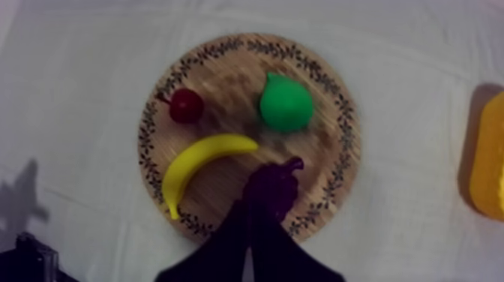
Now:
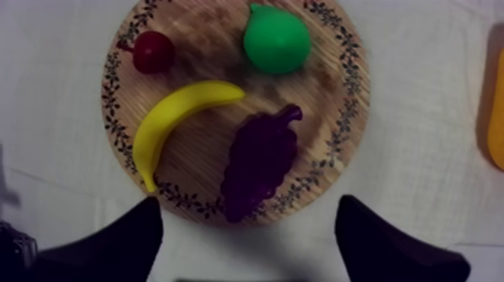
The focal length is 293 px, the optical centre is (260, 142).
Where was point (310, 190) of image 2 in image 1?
[307, 228]
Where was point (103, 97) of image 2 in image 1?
[140, 137]
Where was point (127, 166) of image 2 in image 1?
[155, 197]
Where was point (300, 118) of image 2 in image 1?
[302, 168]
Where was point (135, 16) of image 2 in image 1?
[172, 74]
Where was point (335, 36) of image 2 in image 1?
[334, 101]
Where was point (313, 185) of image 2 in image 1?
[310, 223]
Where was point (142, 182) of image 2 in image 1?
[166, 211]
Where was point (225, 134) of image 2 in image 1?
[240, 178]
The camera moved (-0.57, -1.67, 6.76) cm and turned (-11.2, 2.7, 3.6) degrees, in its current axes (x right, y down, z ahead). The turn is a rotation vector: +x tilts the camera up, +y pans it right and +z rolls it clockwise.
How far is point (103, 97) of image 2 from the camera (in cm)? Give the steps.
Same point in image 1: (140, 137)
Lens distortion: too large to triangulate
Estimated depth: about 30.8 cm
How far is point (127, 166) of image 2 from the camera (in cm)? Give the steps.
Same point in image 1: (155, 197)
Lens distortion: too large to triangulate
Estimated depth: about 31.1 cm
